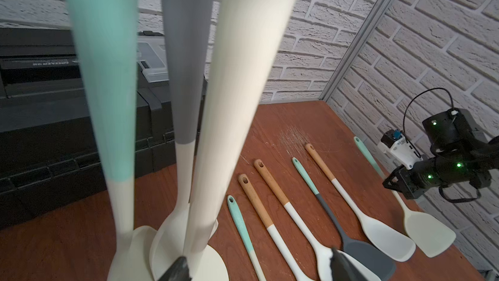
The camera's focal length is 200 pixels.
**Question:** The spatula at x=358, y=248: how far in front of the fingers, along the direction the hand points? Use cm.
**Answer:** 24.0 centimeters

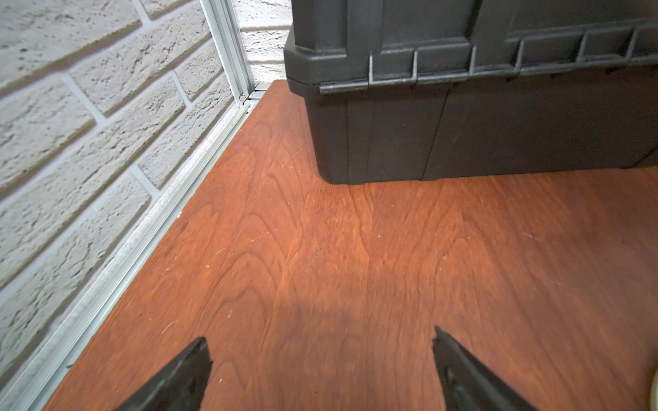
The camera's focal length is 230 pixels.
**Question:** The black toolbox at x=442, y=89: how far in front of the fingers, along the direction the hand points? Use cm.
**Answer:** 10.0 centimeters

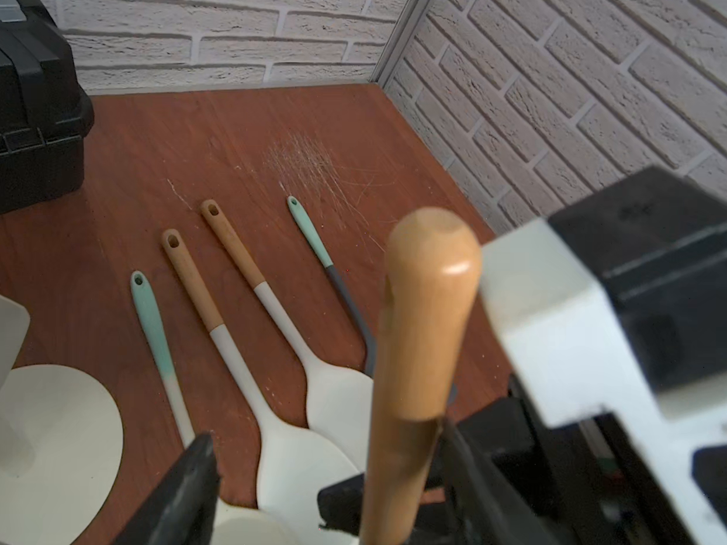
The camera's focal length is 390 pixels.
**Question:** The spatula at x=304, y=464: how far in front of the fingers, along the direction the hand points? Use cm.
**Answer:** 16.6 centimeters

